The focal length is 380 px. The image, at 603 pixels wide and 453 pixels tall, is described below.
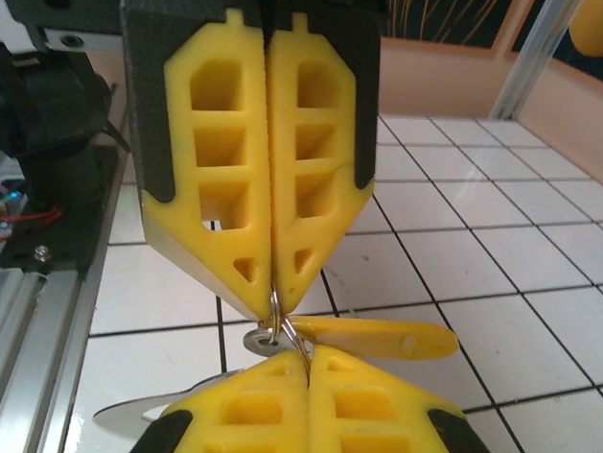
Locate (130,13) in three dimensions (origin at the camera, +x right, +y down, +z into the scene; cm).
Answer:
(-3.0, -3.7, 6.6)

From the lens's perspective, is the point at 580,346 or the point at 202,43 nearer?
the point at 202,43

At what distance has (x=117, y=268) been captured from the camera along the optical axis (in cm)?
33.4

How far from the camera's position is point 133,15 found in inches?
2.61

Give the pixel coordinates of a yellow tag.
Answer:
(381,337)

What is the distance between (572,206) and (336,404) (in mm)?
600

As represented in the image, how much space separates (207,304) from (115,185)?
0.20 metres

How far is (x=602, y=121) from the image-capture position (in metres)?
0.64

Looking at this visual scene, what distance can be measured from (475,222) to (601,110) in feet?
1.26

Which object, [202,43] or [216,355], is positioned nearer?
[202,43]

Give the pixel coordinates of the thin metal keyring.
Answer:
(296, 340)

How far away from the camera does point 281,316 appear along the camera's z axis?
8.9 centimetres

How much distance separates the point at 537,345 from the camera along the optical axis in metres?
0.34

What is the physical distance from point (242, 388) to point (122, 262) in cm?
30.9

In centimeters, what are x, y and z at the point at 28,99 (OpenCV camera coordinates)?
(-20.6, -9.6, 28.2)

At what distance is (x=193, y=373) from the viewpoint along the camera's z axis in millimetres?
272

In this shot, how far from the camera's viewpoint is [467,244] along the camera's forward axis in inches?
17.04

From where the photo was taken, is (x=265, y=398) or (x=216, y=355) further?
(x=216, y=355)

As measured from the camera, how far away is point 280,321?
8.9 centimetres
